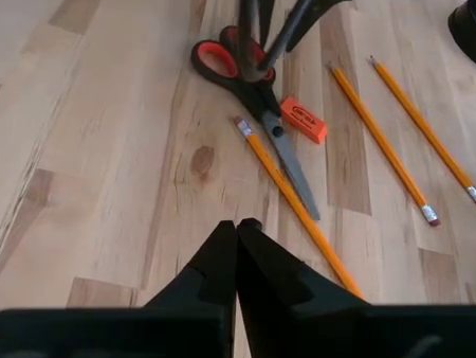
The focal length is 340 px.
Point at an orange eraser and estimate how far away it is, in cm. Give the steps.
Position in the image: (297, 115)
Opposite edges: (281, 103), (324, 136)
Size in the image = √((324 − 281)² + (136 − 103)²) = 54 px
True size ≈ 4.8 cm
Depth = focal length × true size / size in the image = 340 × 4.8 / 54 = 30.2 cm
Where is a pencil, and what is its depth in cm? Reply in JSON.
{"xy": [464, 179], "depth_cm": 33.7}
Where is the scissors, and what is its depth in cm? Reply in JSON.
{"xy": [255, 94], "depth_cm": 29.8}
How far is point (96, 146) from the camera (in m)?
0.244
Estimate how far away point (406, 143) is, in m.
0.339
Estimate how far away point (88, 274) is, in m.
0.206
